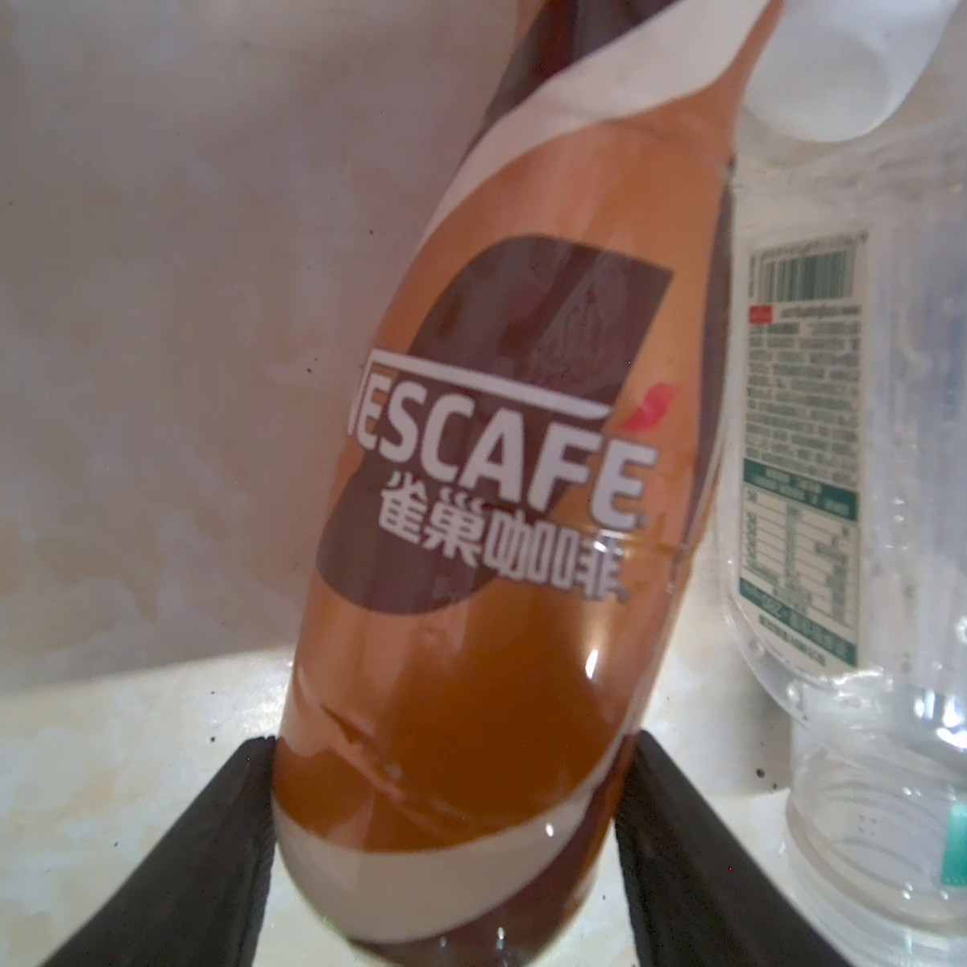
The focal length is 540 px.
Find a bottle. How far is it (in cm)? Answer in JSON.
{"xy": [520, 501], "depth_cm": 6.0}
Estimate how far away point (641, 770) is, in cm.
8.8
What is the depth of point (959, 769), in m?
0.100
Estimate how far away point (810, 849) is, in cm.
13.5
